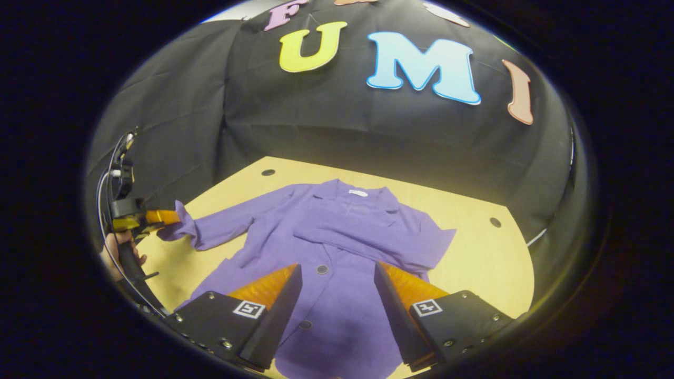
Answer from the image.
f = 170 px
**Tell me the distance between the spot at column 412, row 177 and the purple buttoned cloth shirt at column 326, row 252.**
~42.3 cm

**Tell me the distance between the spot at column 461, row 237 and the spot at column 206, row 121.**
~126.8 cm

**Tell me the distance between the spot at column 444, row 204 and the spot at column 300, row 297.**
~47.1 cm

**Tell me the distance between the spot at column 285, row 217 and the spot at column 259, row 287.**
~29.8 cm

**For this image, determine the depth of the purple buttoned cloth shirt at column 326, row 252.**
~28.8 cm

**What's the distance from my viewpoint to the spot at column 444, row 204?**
~44.7 cm

